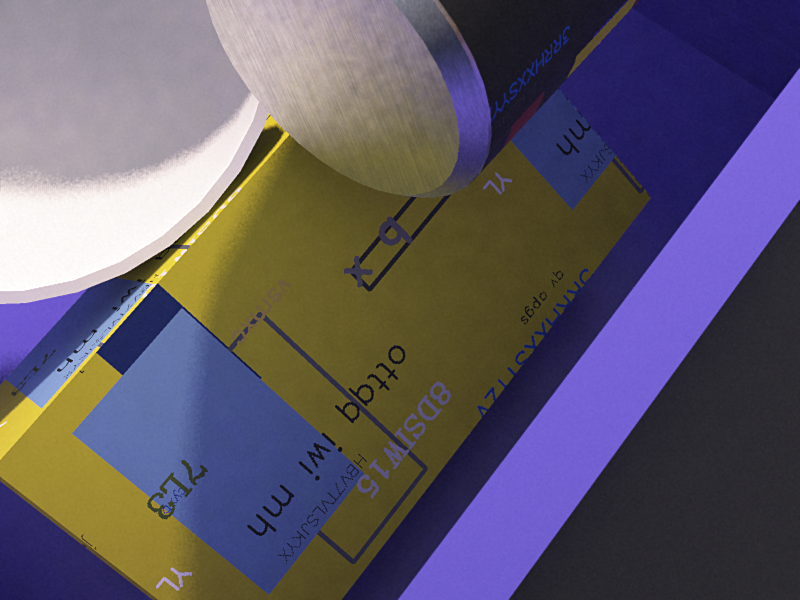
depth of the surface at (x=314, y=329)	29.4 centimetres.
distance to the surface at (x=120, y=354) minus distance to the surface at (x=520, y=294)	-4.5 centimetres.
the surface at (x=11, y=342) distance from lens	37.7 centimetres.
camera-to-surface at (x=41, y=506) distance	26.8 centimetres.
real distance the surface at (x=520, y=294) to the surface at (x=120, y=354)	10.7 centimetres.
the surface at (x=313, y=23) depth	23.4 centimetres.
